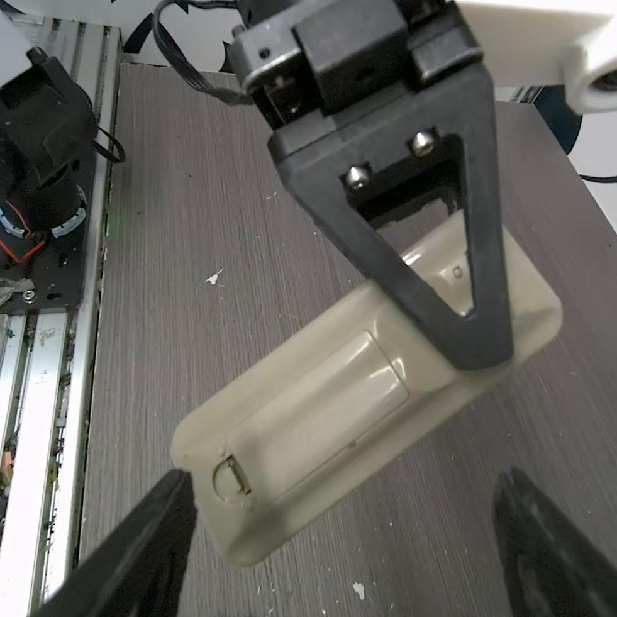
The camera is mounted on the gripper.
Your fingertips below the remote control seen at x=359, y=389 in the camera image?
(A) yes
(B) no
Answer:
(A) yes
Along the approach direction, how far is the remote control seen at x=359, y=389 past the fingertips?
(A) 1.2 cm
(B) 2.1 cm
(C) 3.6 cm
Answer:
(C) 3.6 cm
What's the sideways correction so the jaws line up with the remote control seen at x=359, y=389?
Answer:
right: 0.5 cm
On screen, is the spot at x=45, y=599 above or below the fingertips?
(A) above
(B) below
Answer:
(B) below
